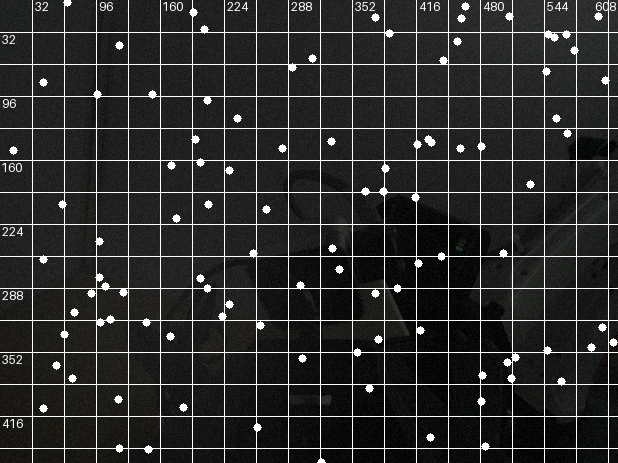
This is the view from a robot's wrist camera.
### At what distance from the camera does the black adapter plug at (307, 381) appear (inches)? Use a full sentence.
Measured from the camera, the black adapter plug at (307, 381) is 3.2 in away.

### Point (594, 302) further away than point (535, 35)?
no

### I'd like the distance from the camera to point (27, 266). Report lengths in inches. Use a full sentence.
From where the picture was taken, point (27, 266) is about 25.6 in away.

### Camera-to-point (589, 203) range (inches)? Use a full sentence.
The range from the camera to point (589, 203) is 11.8 in.

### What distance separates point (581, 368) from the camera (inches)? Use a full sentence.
Point (581, 368) has a depth from the camera of 15.3 in.

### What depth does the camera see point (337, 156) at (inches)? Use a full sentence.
Point (337, 156) is at a depth of 26.5 in.

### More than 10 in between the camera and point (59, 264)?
yes

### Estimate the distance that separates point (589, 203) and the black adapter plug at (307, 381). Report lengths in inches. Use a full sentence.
The direct distance between point (589, 203) and the black adapter plug at (307, 381) works out to 12.6 in.

